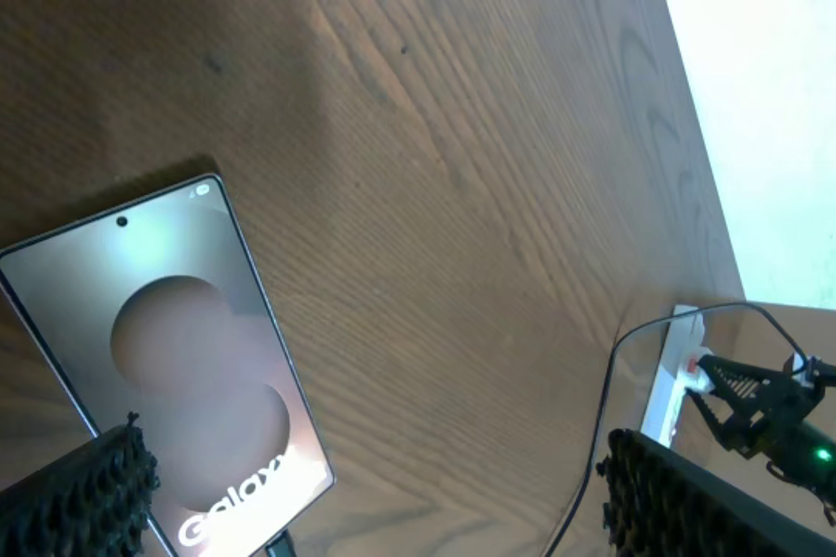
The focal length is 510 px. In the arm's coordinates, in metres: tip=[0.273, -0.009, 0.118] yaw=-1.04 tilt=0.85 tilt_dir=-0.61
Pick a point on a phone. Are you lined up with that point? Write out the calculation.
Phone: at (133, 288)
Where the gripper would land if lowered straight down: (145, 341)
Offset right in the picture ≈ -0.004 m
Offset up in the picture ≈ 0.020 m
Picture right, in the arm's axes = (cos(yaw), sin(yaw)) = (cos(-1.04), sin(-1.04)) = (0.506, -0.862)
Picture up, in the arm's axes = (-sin(yaw), cos(yaw)) = (0.862, 0.506)
Move = offset right · picture right + offset up · picture up = -0.004 · (0.506, -0.862) + 0.020 · (0.862, 0.506) = (0.015, 0.014) m
Goal = tip + move = (0.273, -0.009) + (0.015, 0.014) = (0.288, 0.005) m
Length of the move = √(0.015² + 0.014²) = 0.021 m
Lined up (within 0.02 m)? 0.021 ≥ 0.02, so no
